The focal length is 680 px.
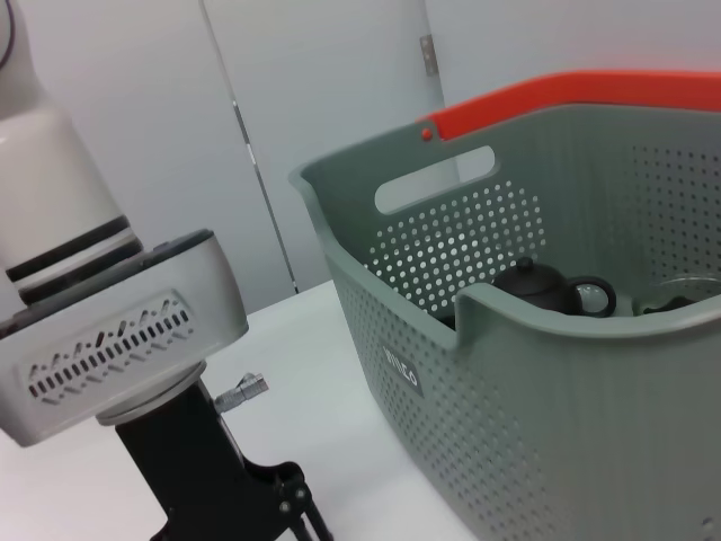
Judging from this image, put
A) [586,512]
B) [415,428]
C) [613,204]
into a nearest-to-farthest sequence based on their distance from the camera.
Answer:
[586,512]
[415,428]
[613,204]

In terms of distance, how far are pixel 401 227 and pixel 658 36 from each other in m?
0.234

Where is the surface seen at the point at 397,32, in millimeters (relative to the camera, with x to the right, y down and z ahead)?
(35, -285, 804)

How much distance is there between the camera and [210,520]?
33.0 centimetres

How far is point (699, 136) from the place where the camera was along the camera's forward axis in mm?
467

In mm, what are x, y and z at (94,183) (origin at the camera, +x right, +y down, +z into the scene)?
(-119, -40, 300)

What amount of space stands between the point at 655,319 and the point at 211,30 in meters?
0.663

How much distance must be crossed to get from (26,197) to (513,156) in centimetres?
40.8

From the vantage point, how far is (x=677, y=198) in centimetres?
50.5

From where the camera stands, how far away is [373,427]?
0.523 metres

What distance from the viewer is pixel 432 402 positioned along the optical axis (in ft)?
1.207

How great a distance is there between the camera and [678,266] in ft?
1.737

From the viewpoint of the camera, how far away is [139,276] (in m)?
0.278

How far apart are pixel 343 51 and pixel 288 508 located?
23.22 inches

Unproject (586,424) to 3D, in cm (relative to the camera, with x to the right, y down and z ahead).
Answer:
(7.7, 5.3, 24.2)

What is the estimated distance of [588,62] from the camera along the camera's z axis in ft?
1.875

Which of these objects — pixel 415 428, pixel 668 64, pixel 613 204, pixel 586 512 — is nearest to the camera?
pixel 586 512

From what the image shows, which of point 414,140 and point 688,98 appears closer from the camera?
point 688,98

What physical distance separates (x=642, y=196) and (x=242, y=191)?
0.464 metres

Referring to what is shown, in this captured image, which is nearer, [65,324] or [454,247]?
[65,324]

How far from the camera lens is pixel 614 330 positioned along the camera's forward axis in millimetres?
211

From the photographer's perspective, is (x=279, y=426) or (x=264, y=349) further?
(x=264, y=349)

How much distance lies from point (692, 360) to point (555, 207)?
40.2 centimetres
